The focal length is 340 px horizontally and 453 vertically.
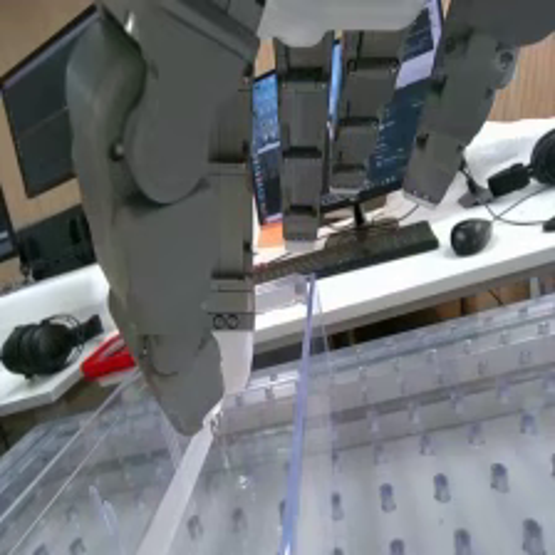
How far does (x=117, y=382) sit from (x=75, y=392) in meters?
0.154

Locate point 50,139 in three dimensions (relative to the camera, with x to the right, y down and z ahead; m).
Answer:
(-0.779, -0.348, 1.139)

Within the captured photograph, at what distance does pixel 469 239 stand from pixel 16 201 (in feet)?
8.152

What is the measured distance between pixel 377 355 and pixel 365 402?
46 mm

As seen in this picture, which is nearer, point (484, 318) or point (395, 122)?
point (484, 318)

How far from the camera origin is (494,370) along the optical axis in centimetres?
21.4

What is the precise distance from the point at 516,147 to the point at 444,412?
0.903 meters

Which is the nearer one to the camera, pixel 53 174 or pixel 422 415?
pixel 422 415

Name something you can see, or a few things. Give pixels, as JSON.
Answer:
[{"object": "container", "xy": [301, 415]}]

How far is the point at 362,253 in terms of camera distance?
73.2 cm

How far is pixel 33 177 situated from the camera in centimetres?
120.5

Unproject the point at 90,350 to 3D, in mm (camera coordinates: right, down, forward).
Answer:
(-450, 132, 796)

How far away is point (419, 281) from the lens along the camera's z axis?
55.7 centimetres

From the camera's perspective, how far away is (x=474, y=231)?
586mm

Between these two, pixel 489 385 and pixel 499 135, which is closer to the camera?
pixel 489 385

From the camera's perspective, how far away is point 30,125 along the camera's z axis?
116.8cm

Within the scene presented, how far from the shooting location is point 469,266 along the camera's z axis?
1.793ft

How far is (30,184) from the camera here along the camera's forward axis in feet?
3.996
